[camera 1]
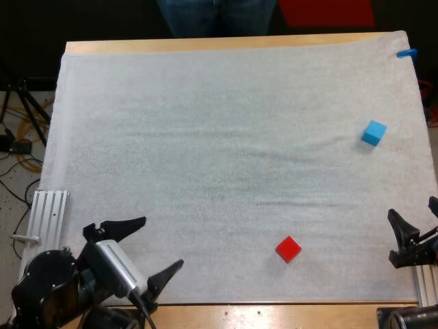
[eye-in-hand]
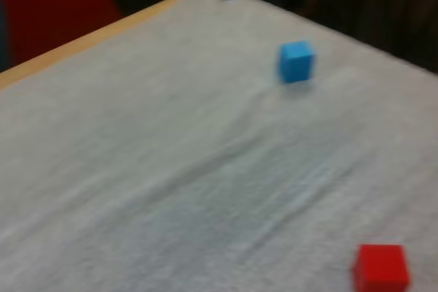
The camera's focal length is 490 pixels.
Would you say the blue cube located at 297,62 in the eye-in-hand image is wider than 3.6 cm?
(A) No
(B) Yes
B
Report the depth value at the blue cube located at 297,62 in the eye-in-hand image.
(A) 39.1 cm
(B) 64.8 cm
B
